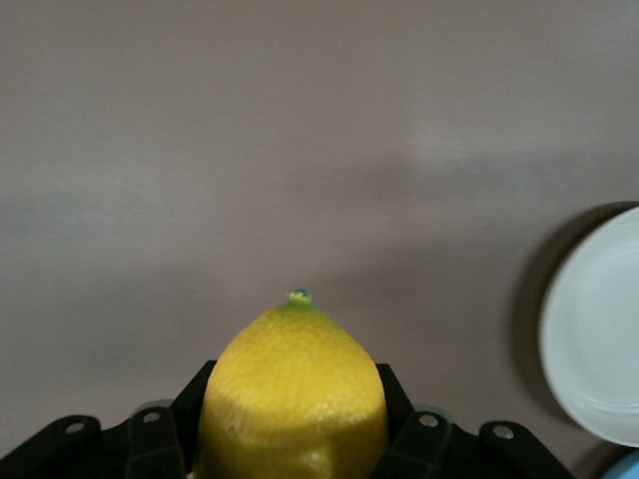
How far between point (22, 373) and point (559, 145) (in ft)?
1.464

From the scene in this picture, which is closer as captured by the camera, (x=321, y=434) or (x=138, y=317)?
(x=321, y=434)

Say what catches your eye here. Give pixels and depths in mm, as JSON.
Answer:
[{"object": "lemon", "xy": [293, 396], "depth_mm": 105}]

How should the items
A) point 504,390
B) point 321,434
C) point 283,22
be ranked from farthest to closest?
point 504,390, point 283,22, point 321,434

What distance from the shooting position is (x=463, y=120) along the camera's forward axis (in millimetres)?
290

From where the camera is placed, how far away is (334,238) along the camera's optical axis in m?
0.294

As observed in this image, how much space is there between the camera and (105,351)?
292 mm

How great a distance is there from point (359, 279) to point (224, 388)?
0.641 ft

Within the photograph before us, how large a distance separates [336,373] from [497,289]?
239mm

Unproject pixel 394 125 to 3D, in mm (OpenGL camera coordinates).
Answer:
(54, 88, -287)

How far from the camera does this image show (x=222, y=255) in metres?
0.290

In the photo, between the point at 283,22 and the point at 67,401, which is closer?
the point at 283,22

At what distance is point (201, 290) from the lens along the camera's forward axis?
11.50 inches

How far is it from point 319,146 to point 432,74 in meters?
0.100

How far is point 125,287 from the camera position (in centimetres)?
28.8

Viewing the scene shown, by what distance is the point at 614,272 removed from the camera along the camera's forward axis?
0.999 ft

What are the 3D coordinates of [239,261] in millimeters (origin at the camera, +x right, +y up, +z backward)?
(-63, -14, -291)

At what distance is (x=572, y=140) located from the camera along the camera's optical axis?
0.298m
